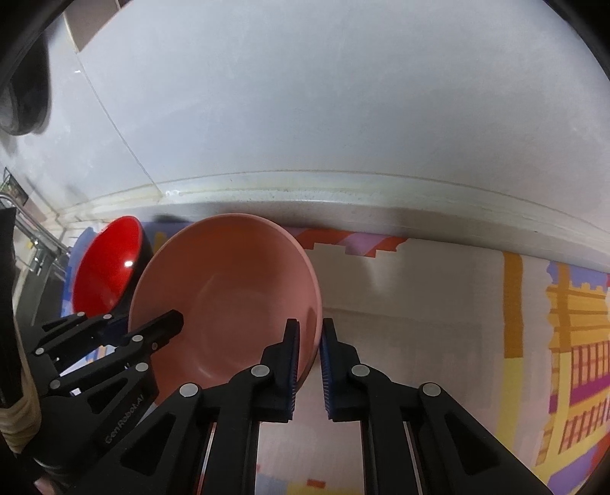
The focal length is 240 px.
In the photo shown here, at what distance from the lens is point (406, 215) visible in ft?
0.526

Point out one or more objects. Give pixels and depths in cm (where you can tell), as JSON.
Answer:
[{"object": "pink bowl", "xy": [229, 297], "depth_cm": 14.8}, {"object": "red bowl", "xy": [109, 263], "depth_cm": 18.6}, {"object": "patterned cloth", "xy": [534, 324]}]

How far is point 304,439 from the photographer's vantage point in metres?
0.124

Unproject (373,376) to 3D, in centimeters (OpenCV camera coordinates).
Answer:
(2.2, 3.8, 7.0)

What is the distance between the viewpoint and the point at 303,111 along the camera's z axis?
0.119 metres

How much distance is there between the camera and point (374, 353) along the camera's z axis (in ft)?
0.479

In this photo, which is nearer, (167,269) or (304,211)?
(167,269)

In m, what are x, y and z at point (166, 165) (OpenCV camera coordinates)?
(-0.130, -0.089, 0.173)

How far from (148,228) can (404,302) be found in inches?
10.98

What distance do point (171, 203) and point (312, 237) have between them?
14.8 centimetres

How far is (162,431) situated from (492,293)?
21.6 centimetres

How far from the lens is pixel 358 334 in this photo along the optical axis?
0.154m

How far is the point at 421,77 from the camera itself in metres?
0.083

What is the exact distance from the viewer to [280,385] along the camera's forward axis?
0.072 metres

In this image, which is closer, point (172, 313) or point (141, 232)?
point (172, 313)

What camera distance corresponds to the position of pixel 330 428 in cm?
12.6

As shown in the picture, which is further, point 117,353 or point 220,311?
point 220,311

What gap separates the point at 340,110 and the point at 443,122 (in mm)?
62
